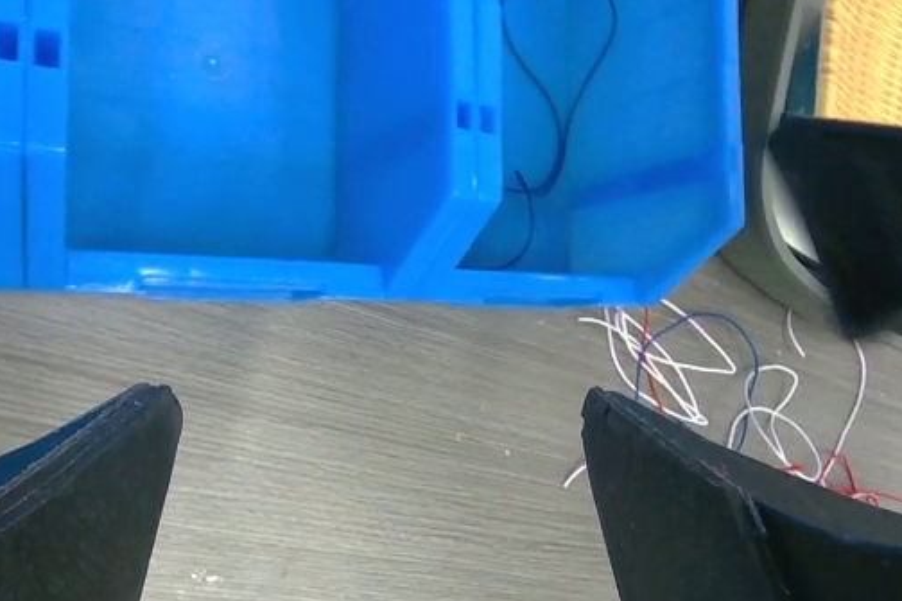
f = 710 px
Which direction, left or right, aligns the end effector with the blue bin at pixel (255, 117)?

left

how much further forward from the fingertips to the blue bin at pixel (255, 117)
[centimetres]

20.8 cm

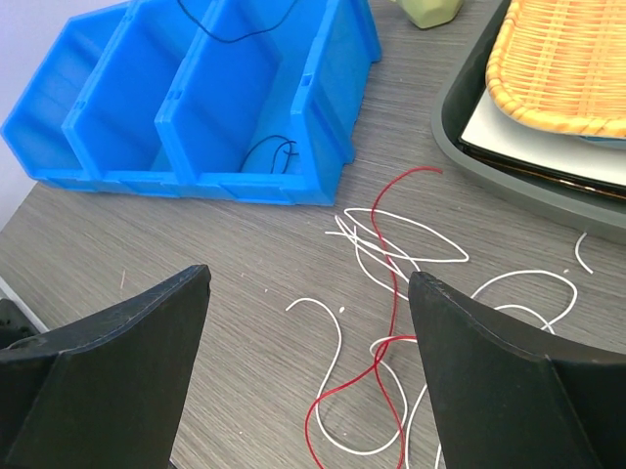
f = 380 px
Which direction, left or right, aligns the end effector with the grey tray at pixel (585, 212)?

right

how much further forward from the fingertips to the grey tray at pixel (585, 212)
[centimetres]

7.5 cm

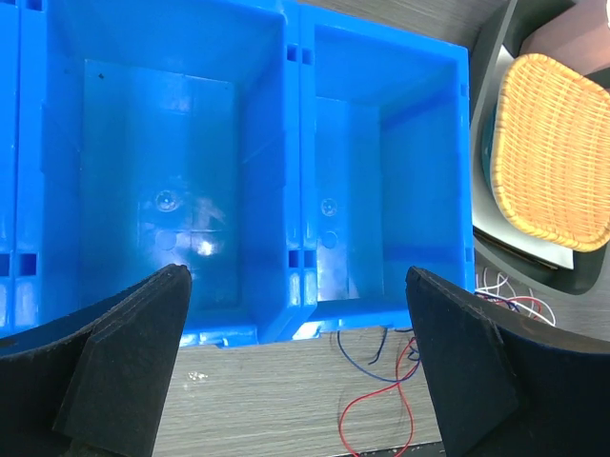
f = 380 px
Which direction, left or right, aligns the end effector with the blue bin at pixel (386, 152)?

right

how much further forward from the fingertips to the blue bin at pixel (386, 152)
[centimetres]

22.2 cm

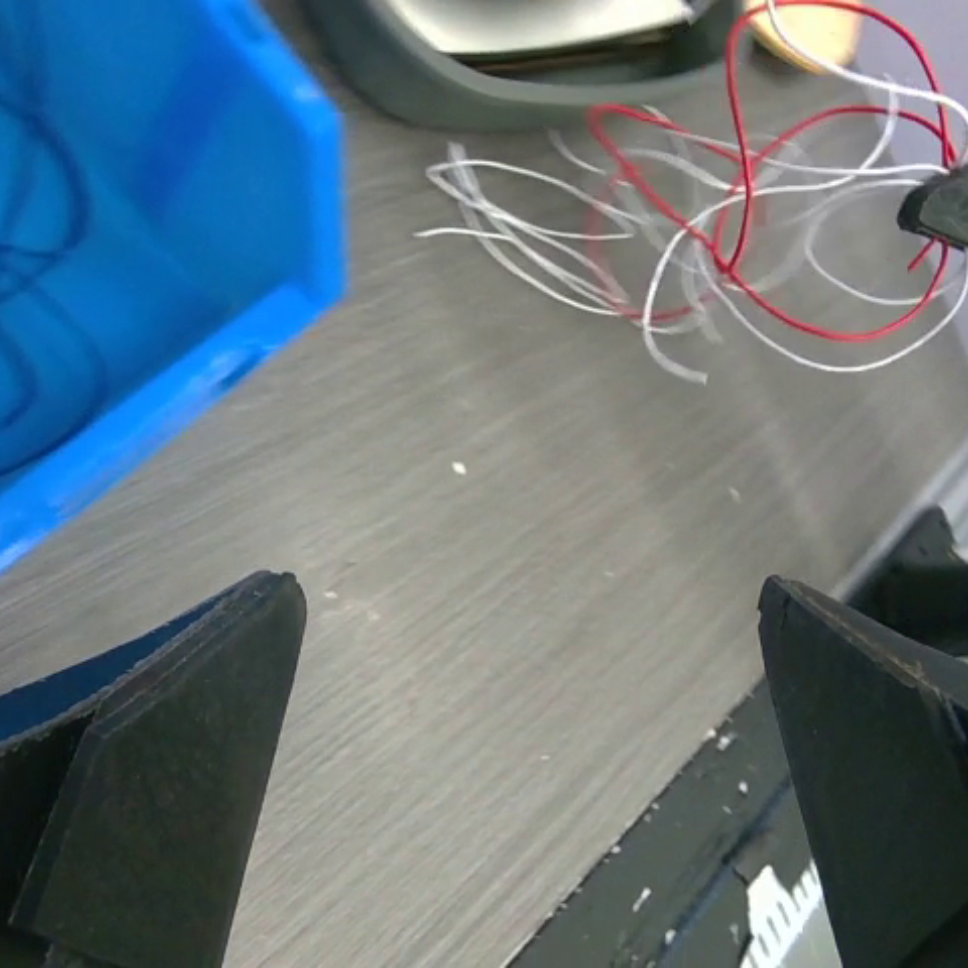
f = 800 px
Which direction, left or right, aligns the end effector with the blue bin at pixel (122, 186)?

left

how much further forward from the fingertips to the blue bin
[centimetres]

17.4 cm

